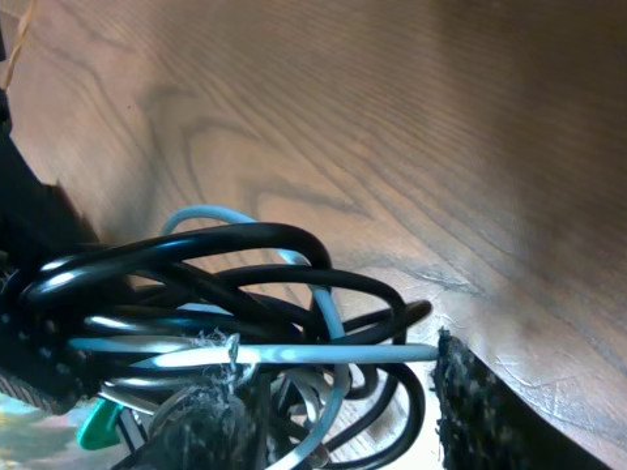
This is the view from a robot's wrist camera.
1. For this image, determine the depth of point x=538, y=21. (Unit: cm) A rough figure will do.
19 cm
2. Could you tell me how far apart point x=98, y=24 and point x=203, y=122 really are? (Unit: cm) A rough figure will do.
31 cm
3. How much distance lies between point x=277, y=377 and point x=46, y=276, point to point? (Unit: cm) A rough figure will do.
5 cm
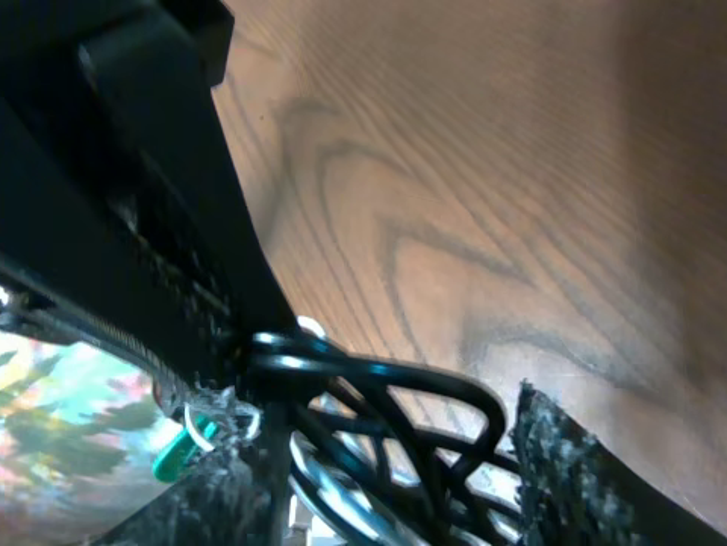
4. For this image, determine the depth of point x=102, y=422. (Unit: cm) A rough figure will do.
131 cm
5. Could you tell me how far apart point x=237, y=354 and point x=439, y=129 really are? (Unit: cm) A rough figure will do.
25 cm
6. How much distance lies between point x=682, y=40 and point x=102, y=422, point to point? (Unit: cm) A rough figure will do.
146 cm
